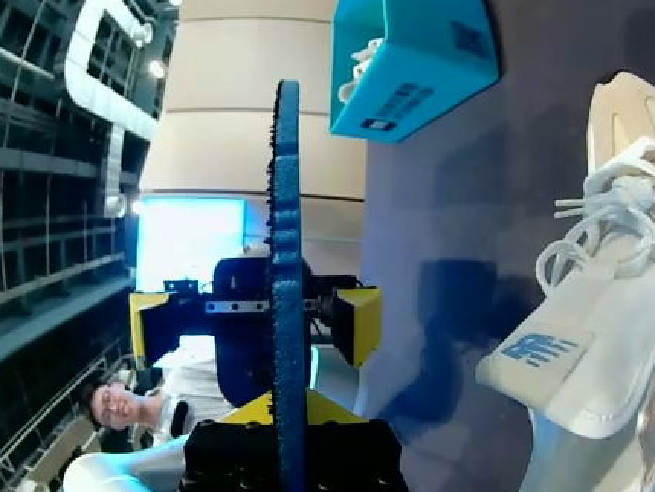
(1) Given point (148, 113) and the insole at (286, 234), return the one farther from the camera.
Solution: point (148, 113)
(2) Would you say point (23, 301) sits under 2 metres away from the camera? Answer yes or no.
Solution: no
(3) I want to know how far point (23, 301) is from the insole at (286, 234).
Solution: 5.59 metres
(4) the depth at point (93, 268)?
Solution: 4.86 metres
